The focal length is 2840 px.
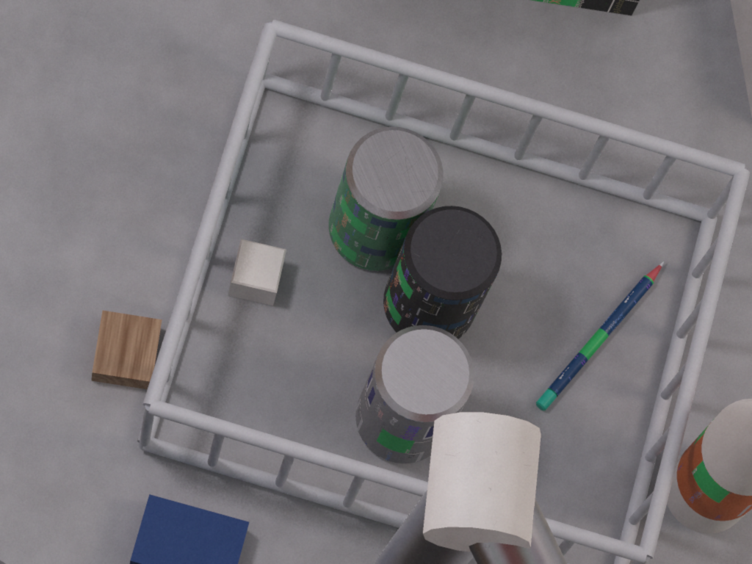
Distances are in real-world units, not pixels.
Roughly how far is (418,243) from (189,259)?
152mm

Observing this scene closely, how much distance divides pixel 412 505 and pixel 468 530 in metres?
0.624

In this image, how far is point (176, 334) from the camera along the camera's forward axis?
1.863m

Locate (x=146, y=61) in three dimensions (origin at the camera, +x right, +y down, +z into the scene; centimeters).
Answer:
(-16.4, -15.8, 203.4)

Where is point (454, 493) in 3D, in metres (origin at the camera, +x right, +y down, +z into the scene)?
(0.037, 0.100, 1.337)

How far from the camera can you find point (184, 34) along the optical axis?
2.044 meters

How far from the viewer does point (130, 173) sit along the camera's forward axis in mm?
2007

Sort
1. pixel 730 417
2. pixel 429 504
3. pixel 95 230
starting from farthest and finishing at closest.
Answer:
pixel 95 230 > pixel 730 417 > pixel 429 504

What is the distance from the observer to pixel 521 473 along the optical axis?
1344 millimetres

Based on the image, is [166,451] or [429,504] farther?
[166,451]

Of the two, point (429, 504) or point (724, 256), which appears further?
point (724, 256)

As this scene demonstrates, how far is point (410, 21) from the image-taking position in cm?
206.8

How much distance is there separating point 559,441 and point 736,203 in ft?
0.686

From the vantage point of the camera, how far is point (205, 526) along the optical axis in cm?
191.1

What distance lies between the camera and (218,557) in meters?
1.906

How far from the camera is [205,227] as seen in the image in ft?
6.190

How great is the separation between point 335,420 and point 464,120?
0.229 m
